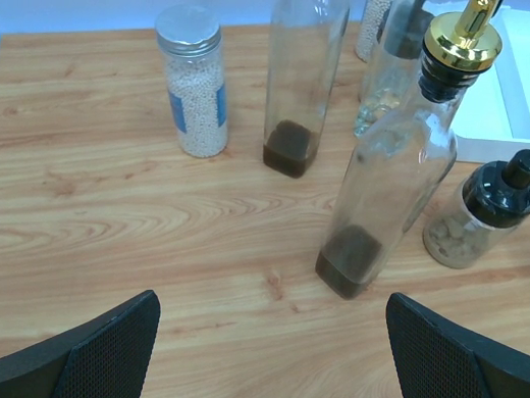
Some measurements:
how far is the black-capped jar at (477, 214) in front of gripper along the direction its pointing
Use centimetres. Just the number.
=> 16.7
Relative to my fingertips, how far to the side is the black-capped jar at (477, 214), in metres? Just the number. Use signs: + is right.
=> 0.178
